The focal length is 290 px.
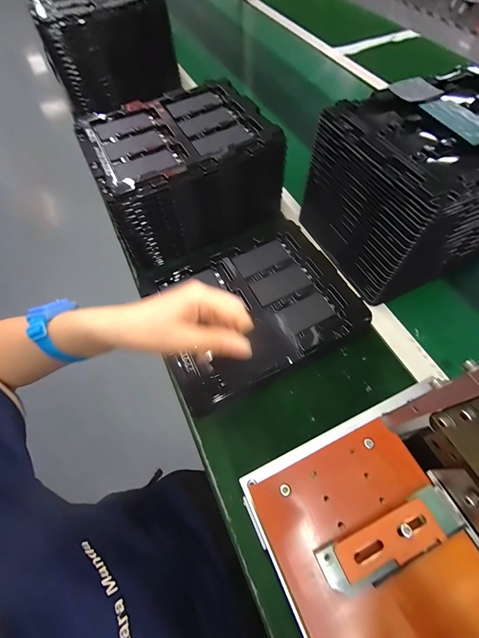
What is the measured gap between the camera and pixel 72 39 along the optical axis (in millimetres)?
638

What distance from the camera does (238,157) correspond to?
1.372 ft

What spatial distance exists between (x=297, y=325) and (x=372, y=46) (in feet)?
3.366

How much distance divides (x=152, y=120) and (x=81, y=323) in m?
0.394

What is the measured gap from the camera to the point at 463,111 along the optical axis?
1.229 feet

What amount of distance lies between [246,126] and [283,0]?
146.6 cm

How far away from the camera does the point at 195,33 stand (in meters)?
1.497

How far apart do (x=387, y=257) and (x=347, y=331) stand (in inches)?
4.34

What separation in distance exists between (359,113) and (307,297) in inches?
10.50

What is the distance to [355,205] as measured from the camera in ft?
1.309

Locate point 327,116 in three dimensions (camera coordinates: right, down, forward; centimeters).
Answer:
(11.7, -27.0, 39.1)

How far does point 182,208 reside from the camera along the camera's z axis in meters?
0.441

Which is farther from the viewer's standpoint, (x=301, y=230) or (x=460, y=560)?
(x=301, y=230)

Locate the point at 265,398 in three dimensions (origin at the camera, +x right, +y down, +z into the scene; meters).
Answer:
(0.035, 0.108, 0.399)

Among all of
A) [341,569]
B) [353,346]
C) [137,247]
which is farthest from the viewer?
[137,247]

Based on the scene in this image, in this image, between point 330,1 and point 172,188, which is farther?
point 330,1

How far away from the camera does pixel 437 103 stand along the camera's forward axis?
377 millimetres

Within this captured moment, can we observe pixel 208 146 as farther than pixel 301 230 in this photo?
No

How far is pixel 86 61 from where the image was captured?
685 millimetres

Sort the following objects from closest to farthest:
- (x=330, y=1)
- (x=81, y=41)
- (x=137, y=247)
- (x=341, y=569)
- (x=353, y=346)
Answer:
(x=341, y=569) → (x=353, y=346) → (x=137, y=247) → (x=81, y=41) → (x=330, y=1)

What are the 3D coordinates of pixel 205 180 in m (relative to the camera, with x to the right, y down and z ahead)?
(-0.049, -0.199, 0.421)

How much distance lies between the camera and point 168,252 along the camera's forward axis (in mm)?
499

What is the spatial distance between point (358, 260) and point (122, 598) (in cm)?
44.3
